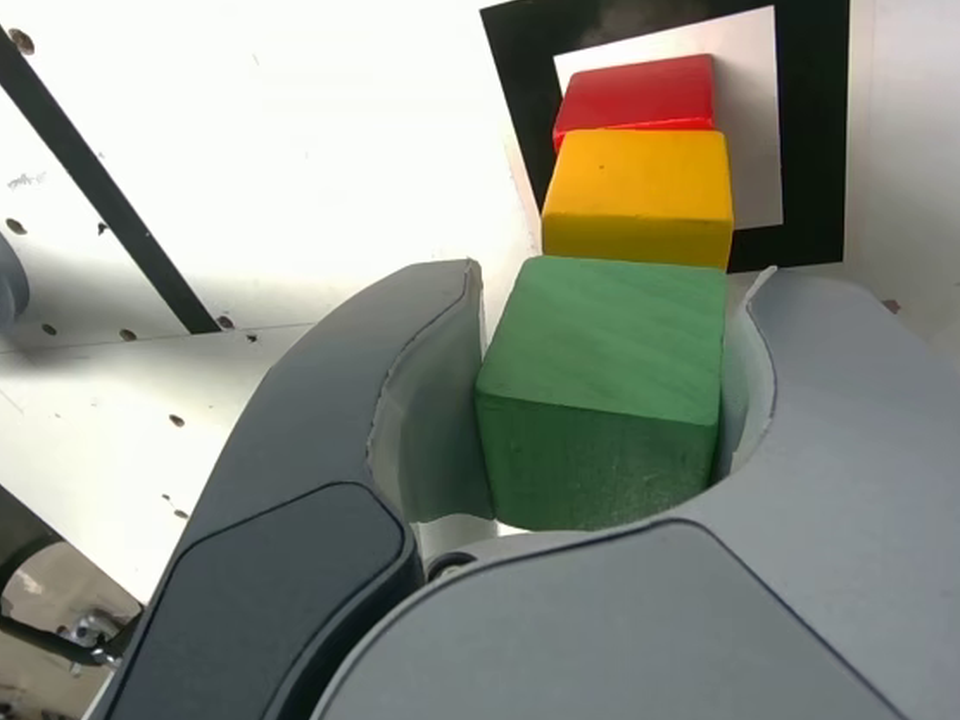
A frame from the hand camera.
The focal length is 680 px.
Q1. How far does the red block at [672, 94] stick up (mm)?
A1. 37

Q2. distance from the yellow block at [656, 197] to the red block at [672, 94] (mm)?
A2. 47

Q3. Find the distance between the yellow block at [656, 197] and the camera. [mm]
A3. 146

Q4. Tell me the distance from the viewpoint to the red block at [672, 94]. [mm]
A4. 177

